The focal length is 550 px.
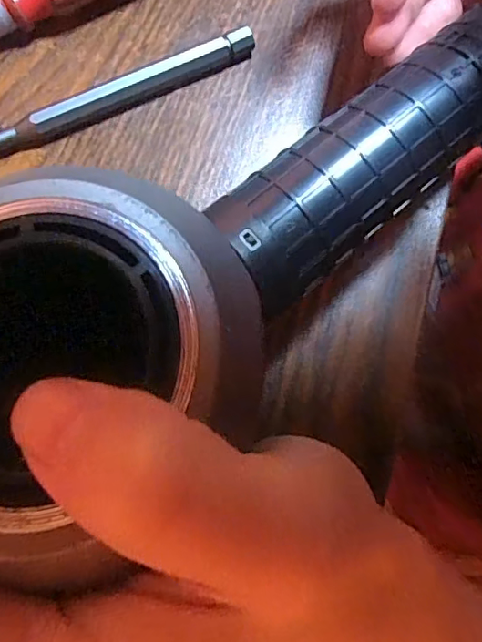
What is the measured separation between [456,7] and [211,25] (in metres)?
0.095

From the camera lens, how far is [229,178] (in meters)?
0.202

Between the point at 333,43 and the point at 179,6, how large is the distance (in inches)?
2.62

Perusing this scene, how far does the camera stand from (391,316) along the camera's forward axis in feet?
0.640

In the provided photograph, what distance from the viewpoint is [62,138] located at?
7.86 inches

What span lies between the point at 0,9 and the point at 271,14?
0.353 feet

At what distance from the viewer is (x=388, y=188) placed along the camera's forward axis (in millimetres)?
148

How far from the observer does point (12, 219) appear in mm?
94

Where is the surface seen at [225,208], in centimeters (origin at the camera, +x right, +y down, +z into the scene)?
(-0.4, -3.2, 15.0)

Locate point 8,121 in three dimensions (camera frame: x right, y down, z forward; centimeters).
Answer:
(-8.9, -7.7, 20.0)

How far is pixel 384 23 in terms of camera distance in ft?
0.533

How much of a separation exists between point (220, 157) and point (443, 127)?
3.34 inches

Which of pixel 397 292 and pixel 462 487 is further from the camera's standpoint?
pixel 462 487

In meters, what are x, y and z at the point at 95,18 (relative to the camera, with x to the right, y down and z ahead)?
(-0.060, -0.126, 0.211)

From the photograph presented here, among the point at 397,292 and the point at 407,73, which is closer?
the point at 407,73

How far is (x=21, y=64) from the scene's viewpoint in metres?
0.204

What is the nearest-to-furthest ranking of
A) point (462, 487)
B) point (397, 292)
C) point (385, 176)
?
1. point (385, 176)
2. point (397, 292)
3. point (462, 487)

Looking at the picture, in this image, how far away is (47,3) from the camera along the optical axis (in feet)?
0.634

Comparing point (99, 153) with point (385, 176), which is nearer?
point (385, 176)

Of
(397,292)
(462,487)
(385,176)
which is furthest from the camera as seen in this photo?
(462,487)

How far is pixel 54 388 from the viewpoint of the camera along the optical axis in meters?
0.086

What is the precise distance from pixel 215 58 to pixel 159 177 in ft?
0.171
